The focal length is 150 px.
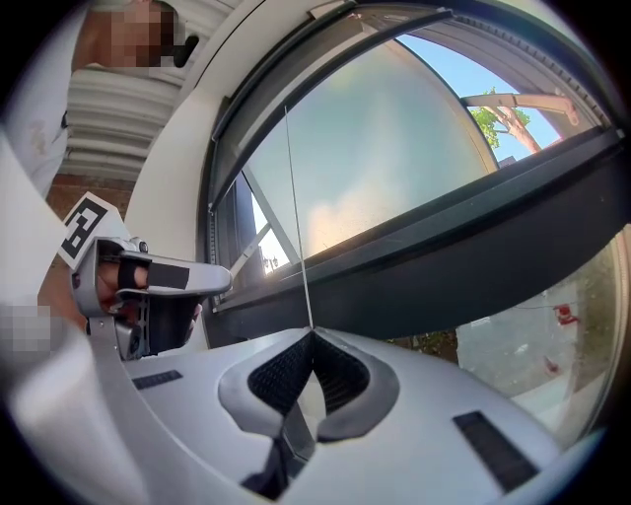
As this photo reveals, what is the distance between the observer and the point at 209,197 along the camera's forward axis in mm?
456

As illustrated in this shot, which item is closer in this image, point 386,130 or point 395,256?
point 395,256

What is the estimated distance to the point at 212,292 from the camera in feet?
0.398

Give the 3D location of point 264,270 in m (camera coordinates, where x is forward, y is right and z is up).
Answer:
(0.557, -0.195, -0.063)

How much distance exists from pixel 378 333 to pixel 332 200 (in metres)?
0.470

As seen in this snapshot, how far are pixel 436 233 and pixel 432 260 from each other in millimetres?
22

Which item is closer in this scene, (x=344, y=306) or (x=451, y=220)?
(x=451, y=220)

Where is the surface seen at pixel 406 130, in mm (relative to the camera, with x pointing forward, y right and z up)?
(326, 272, 369)

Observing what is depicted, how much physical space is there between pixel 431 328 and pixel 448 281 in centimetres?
4.1

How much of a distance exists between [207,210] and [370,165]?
1.859ft

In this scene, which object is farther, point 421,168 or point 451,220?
point 421,168

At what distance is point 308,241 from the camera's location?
0.608 m

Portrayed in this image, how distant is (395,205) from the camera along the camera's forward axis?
0.418 metres

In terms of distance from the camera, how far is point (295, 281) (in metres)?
0.169

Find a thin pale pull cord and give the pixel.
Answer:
(297,218)

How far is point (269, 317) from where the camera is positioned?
0.218 meters

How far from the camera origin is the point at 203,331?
35.1 centimetres

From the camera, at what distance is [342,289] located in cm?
14.2
